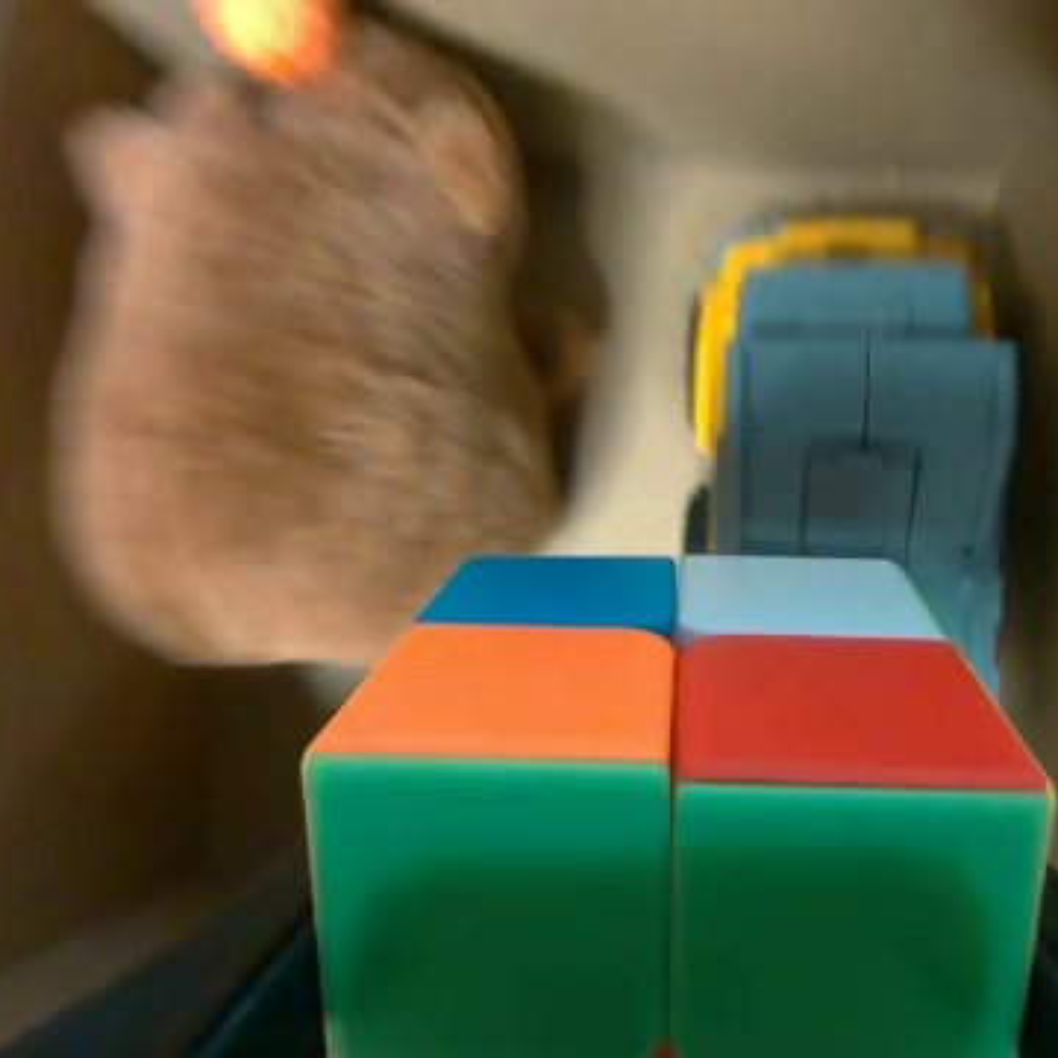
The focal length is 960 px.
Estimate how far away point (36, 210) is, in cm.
15.9
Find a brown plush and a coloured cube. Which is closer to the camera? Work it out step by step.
Brown plush: pixel (307, 454), depth ≈ 14.4 cm
Coloured cube: pixel (862, 783), depth ≈ 6.1 cm
Comparison: 6.1 < 14.4
Closer: coloured cube
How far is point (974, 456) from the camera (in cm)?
14.6
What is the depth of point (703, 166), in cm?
22.7
